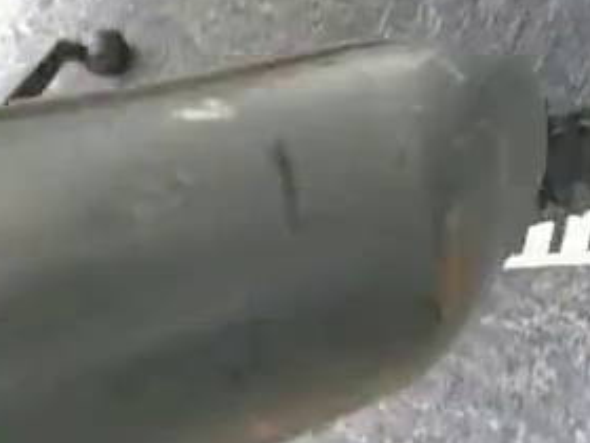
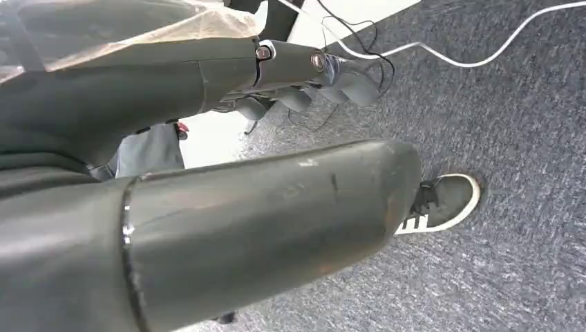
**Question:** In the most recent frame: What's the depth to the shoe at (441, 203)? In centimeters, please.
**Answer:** 54.0cm.

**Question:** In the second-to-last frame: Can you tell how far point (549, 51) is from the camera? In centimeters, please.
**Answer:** Maybe 66.1cm.

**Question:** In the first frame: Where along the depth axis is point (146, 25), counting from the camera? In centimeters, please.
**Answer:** That's 98.3cm.

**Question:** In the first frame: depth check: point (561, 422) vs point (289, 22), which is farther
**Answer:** Point (289, 22) is more distant.

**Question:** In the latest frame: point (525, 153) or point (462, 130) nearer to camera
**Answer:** Pretty sure it's point (525, 153).

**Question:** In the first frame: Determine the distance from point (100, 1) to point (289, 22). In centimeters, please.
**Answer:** Just about 33.6cm.

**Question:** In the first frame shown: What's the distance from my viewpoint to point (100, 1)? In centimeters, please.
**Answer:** I'd say 106.8cm.

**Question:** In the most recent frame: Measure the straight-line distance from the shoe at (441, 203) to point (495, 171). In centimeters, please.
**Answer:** About 10.7cm, straight-line.

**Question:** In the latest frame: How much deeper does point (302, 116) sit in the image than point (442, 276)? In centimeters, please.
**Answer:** Around 49.2cm, I think.

